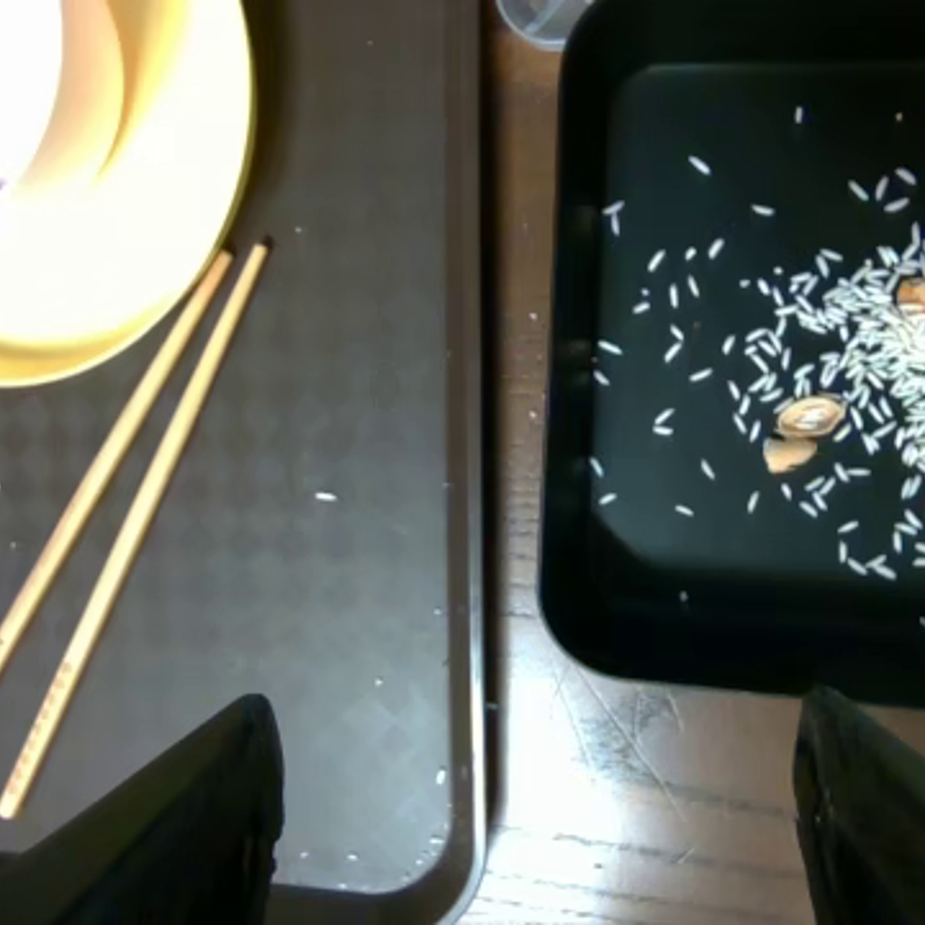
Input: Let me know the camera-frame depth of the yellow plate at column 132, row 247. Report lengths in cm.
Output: 27.9
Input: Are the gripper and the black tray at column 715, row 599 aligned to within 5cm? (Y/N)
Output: N
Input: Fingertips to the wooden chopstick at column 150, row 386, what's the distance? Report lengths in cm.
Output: 23.8
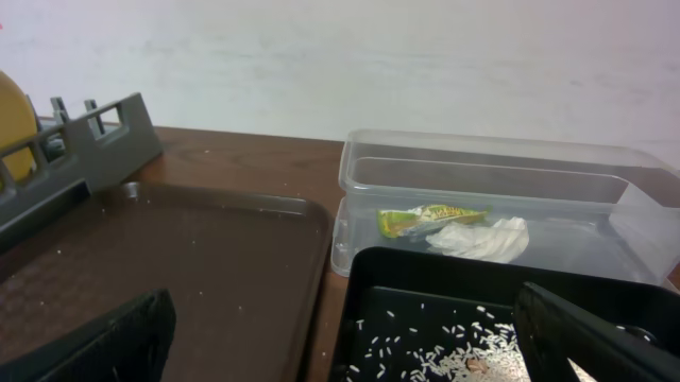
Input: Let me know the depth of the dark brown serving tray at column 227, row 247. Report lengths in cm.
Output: 36.2
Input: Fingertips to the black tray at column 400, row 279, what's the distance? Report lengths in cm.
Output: 23.5
